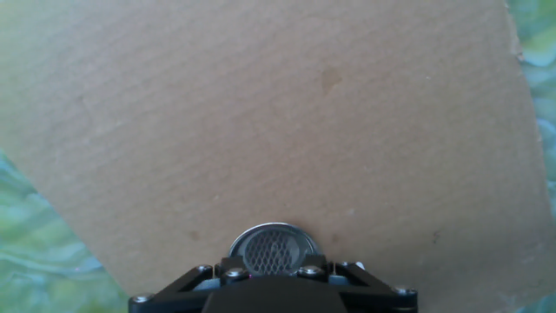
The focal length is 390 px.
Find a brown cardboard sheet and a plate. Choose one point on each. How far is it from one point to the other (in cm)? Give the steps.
Brown cardboard sheet: at (260, 122), depth ≈ 22.8 cm
Plate: at (271, 248), depth ≈ 24.1 cm
Gap in the image plane ≈ 7.7 cm
Depth gap = 24.1 − 22.8 = 1.3 cm
Distance = √(gap in the image plane² + depth gap²) = √(7.7² + 1.3²) = 7.8 cm
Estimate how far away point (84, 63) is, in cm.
20.8
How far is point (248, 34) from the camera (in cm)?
20.8
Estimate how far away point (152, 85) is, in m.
0.215
